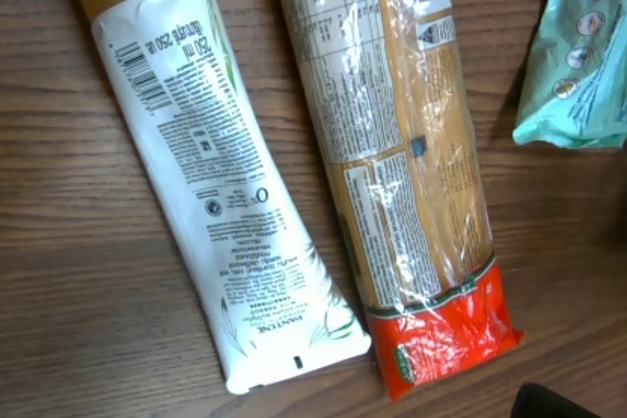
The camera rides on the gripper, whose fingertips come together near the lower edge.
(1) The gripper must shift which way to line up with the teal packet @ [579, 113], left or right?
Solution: right
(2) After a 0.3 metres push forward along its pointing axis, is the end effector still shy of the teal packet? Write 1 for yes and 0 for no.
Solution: 0
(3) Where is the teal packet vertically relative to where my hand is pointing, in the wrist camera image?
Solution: up 0.015 metres
